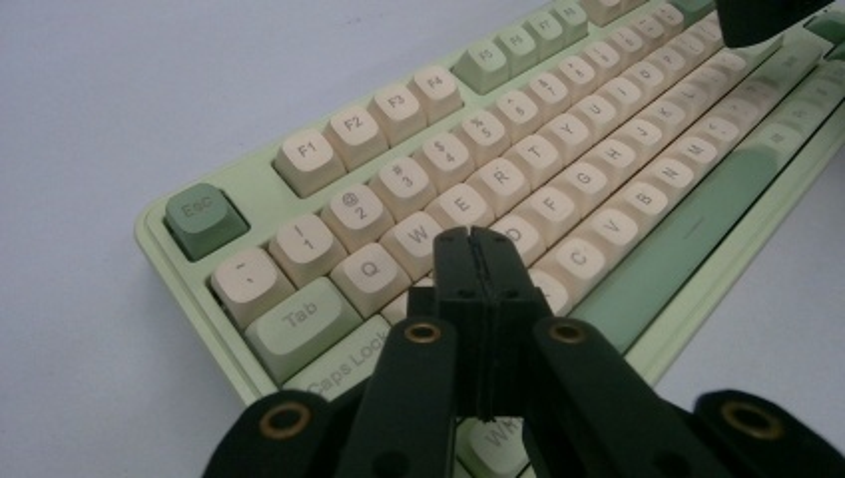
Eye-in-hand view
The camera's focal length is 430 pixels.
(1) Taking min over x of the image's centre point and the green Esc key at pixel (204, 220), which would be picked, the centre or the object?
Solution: the object
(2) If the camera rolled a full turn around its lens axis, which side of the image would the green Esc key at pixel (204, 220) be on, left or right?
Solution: left
